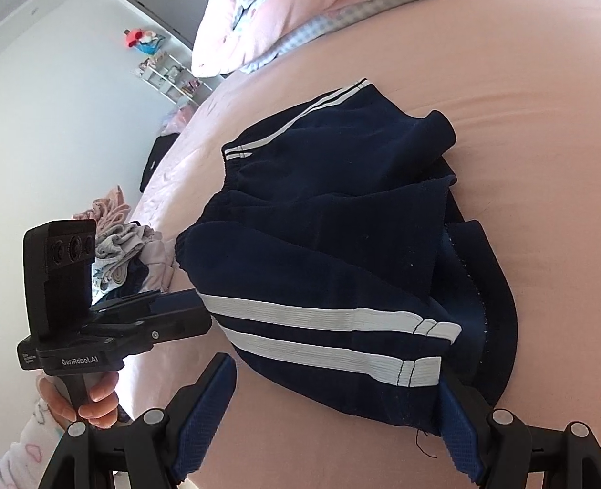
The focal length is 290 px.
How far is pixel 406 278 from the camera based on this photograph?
135 millimetres

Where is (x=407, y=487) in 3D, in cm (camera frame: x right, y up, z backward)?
(4.8, -11.3, -9.6)

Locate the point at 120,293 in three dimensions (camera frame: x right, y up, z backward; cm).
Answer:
(-24.4, -5.8, -33.9)

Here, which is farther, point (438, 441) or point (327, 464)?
point (327, 464)

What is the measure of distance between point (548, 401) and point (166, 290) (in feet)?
1.43

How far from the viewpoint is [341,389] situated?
0.425 ft

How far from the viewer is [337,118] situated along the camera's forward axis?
0.28 m

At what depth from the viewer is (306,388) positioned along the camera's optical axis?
0.472 ft

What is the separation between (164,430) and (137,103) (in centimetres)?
278.0

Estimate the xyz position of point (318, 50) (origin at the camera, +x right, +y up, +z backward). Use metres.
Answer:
(0.030, 0.461, -0.586)

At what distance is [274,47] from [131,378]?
0.92m

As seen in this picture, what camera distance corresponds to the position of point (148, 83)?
213.6 cm

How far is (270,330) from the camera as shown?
158mm

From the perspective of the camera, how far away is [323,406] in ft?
0.50

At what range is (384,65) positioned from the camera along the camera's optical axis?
13.16 inches

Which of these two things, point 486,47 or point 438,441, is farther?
point 486,47

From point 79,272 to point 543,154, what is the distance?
0.39 metres

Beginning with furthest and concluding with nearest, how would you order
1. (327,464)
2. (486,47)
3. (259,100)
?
(259,100) > (486,47) > (327,464)

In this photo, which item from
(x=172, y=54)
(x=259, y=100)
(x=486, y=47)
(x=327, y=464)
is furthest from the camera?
(x=172, y=54)

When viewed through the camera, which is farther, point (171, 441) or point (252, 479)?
point (252, 479)

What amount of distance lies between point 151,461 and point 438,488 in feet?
0.39

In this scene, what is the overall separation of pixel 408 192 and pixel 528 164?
3.45 inches

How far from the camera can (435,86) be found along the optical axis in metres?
0.24
